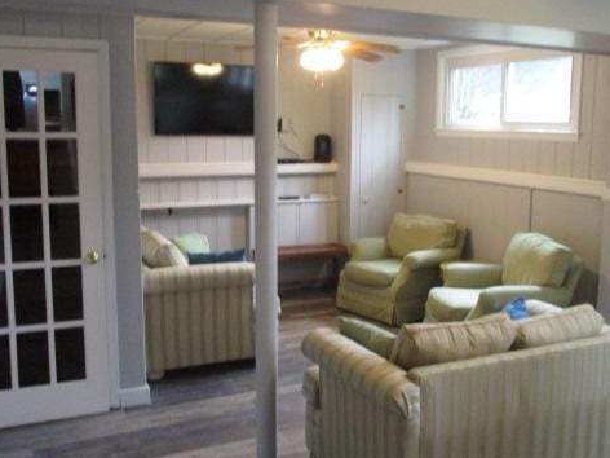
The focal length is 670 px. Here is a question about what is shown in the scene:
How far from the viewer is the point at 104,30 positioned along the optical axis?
3823 millimetres

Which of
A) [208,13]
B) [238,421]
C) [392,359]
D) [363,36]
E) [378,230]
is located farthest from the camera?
[378,230]

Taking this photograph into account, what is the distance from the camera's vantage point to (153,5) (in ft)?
10.0

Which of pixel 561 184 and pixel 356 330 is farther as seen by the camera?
pixel 561 184

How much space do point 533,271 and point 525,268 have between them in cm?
11

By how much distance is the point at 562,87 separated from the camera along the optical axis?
5.14 meters

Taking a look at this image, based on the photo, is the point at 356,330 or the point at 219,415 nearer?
the point at 356,330

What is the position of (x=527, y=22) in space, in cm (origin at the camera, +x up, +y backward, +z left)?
(103, -330, -112)

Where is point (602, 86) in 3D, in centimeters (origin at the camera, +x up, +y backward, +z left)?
(103, -471, -214)

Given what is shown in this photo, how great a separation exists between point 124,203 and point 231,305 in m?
1.14

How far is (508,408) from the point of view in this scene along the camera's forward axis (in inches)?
109

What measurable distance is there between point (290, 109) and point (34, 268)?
3683mm

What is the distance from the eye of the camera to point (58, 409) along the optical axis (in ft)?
13.1

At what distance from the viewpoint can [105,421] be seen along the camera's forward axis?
157 inches

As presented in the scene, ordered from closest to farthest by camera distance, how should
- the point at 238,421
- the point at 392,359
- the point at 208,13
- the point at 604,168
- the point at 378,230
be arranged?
the point at 392,359 → the point at 208,13 → the point at 238,421 → the point at 604,168 → the point at 378,230

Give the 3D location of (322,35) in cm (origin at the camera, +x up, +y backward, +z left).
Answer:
(135, -467, -12)

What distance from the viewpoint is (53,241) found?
152 inches

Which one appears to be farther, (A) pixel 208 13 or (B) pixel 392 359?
(A) pixel 208 13

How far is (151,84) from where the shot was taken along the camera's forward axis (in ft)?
20.7

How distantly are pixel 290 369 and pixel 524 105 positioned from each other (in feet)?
9.55

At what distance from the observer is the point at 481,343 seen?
2768 mm

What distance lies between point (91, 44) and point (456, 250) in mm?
3589

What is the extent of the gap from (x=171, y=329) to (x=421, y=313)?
90.8 inches
